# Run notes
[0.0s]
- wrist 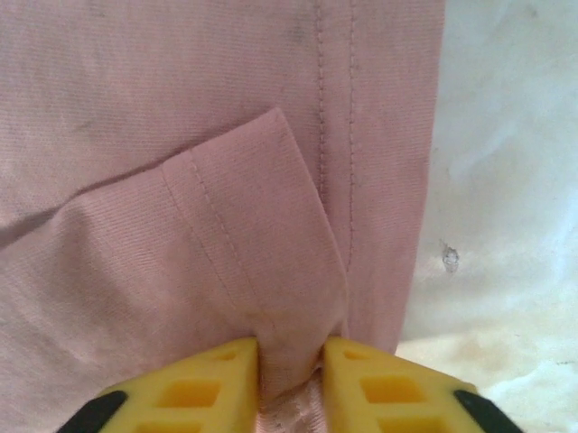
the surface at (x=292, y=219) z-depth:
8.0 centimeters
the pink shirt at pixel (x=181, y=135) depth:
7.5 centimeters
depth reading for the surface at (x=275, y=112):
7.6 centimeters
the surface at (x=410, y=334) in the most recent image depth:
10.1 centimeters
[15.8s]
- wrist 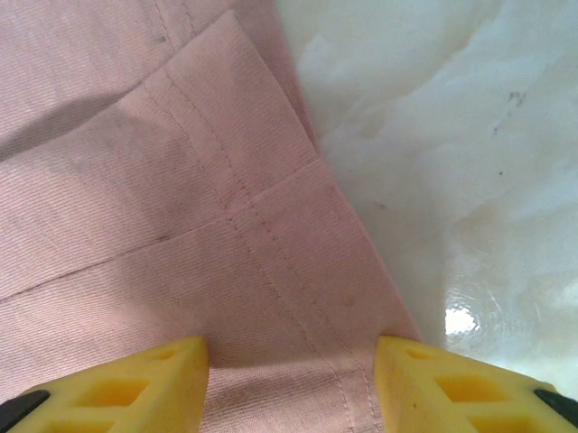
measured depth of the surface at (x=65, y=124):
9.6 centimeters
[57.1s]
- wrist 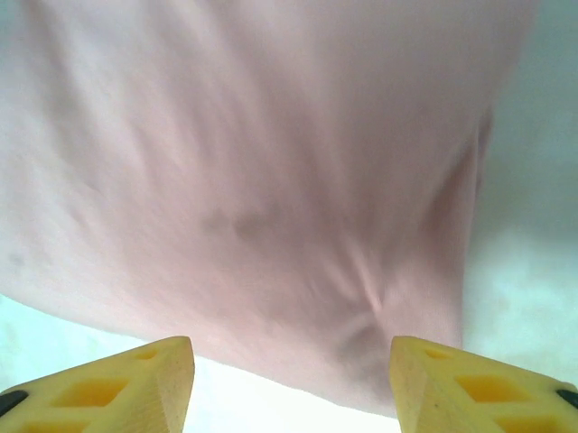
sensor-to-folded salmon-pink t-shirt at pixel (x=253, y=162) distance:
17.3 centimeters
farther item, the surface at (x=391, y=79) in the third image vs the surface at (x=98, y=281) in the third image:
the surface at (x=98, y=281) in the third image
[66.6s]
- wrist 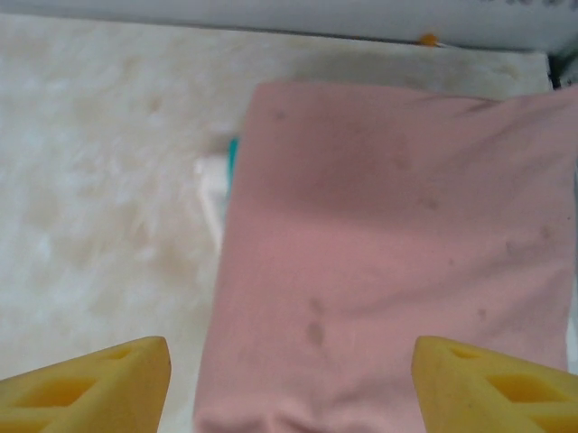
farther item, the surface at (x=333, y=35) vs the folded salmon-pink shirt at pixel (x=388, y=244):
the surface at (x=333, y=35)
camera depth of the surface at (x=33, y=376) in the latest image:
6.9 centimeters
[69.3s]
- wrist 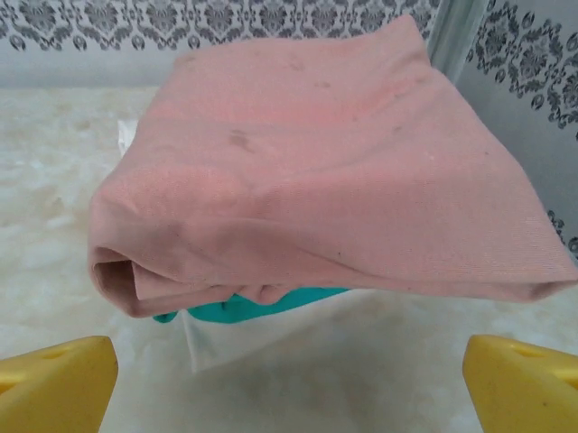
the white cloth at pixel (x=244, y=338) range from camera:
19.9 centimeters
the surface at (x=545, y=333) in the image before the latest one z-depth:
19.7 centimeters
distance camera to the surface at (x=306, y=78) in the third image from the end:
16.1 centimeters
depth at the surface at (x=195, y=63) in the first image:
7.1 centimeters
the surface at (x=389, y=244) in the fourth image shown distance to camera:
20.2 centimeters
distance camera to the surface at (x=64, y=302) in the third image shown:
22.9 centimeters
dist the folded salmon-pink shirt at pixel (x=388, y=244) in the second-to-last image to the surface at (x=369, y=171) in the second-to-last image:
4.5 centimeters
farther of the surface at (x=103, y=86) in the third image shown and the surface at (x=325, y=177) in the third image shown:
the surface at (x=103, y=86) in the third image shown
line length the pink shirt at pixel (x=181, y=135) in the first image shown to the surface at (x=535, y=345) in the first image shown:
12.0 centimeters
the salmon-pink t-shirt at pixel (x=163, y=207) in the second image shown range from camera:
9.3 centimeters
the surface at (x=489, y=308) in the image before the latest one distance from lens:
19.7 centimeters
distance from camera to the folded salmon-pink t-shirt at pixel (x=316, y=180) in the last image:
15.0 centimeters
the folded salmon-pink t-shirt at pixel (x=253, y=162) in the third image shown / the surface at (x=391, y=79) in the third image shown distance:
7.2 centimeters
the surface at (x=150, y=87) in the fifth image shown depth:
40.2 centimeters
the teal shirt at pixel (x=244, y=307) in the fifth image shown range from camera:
17.4 centimeters
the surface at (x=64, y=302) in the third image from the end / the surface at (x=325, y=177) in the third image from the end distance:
19.1 centimeters
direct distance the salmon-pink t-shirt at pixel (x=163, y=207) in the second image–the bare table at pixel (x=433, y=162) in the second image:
7.0 centimeters
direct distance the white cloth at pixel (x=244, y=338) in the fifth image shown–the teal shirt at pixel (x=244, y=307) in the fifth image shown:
3.5 centimeters
